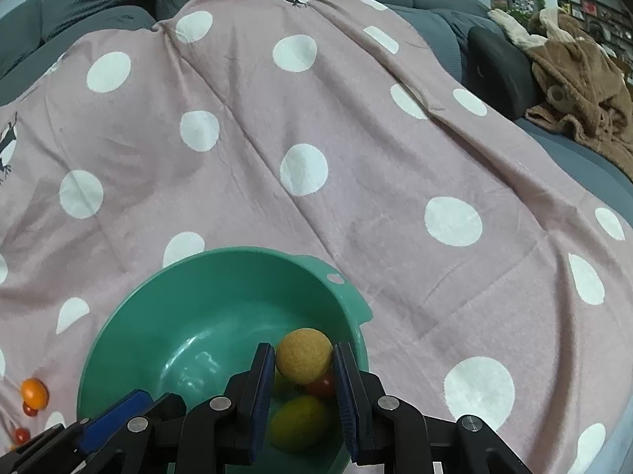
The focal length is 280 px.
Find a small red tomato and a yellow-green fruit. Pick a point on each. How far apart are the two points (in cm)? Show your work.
Small red tomato: pixel (323, 388), depth ~ 16.7 cm
Yellow-green fruit: pixel (305, 349), depth ~ 11.6 cm
Difference in the image plane ~ 4.1 cm
Depth difference = 16.7 - 11.6 = 5.1 cm
Total distance = sqrt(difference in the image plane**2 + depth difference**2) = sqrt(4.1**2 + 5.1**2) = 6.5 cm
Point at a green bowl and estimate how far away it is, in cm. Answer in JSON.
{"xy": [192, 327], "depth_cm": 23.9}
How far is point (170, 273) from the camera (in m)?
0.211
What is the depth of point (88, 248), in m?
0.304
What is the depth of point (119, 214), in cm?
31.9
